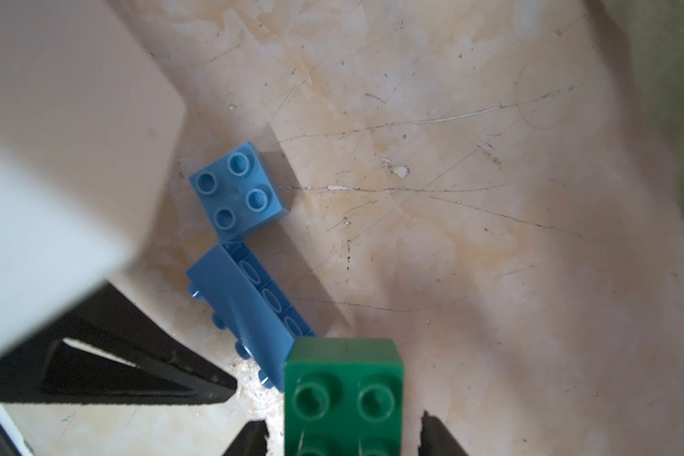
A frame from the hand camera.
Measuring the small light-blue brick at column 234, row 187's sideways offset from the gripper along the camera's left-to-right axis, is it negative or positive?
Negative.
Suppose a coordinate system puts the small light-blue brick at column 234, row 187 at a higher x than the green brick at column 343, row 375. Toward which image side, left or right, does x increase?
Left.
